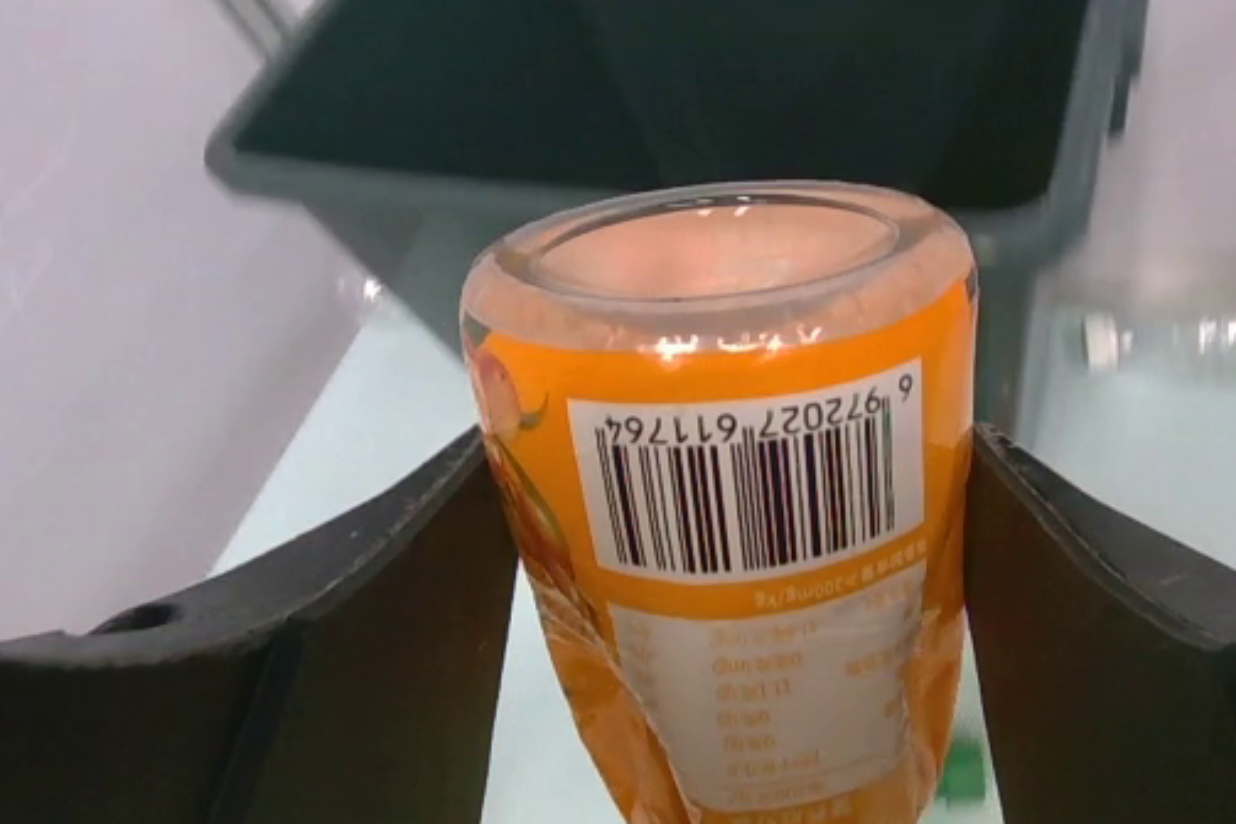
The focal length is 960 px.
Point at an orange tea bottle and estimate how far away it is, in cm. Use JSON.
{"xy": [723, 372], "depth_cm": 9.6}
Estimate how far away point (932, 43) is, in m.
0.513
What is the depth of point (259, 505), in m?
0.692
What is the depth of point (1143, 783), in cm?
7.6
